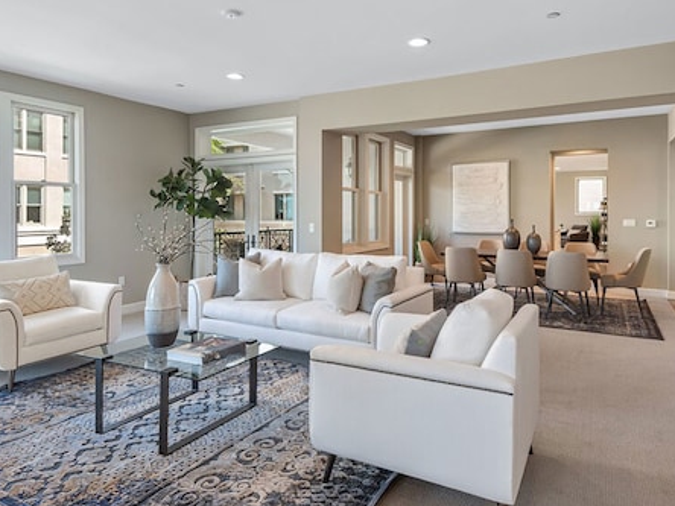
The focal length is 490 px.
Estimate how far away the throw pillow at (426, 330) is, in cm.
231.6
